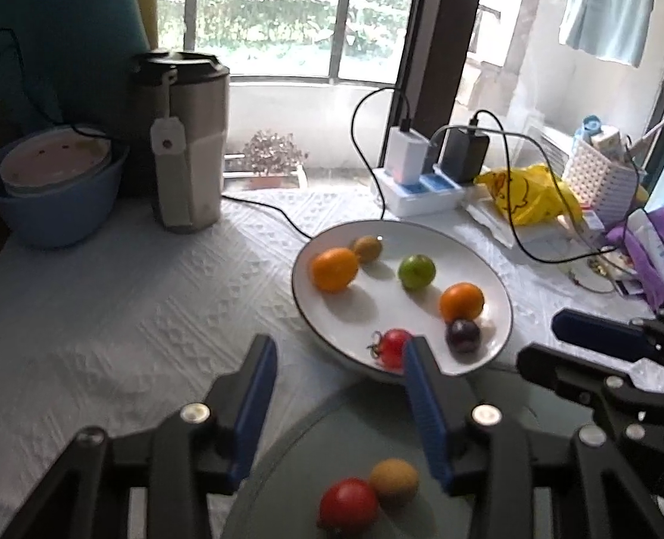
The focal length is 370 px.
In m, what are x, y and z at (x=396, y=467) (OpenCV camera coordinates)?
(0.035, 0.108, 0.175)

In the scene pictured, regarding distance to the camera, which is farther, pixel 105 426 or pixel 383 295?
pixel 383 295

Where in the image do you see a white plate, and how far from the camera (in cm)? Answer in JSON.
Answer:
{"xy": [495, 288], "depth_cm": 29.1}

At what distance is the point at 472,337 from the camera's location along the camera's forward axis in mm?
246

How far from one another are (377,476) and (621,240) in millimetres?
434

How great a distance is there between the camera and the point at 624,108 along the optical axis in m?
1.19

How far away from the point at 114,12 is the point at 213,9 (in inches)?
63.39

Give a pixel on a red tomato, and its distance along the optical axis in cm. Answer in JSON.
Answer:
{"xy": [349, 505], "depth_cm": 15.3}

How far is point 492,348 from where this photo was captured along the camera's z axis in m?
0.24

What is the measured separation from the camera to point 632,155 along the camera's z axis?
0.39m

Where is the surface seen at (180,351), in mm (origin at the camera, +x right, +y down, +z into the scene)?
(-107, 59, 238)

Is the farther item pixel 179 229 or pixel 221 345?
pixel 179 229

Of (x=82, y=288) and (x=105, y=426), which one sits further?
(x=82, y=288)

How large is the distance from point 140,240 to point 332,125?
1.64 metres

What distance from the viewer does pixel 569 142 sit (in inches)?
68.63

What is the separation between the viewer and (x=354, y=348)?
0.26m

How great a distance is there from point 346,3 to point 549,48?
1.25 m

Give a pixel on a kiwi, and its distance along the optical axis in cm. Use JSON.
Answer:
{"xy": [395, 476], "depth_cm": 17.1}

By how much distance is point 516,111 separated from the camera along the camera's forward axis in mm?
1933

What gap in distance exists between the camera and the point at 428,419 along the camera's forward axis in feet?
0.28
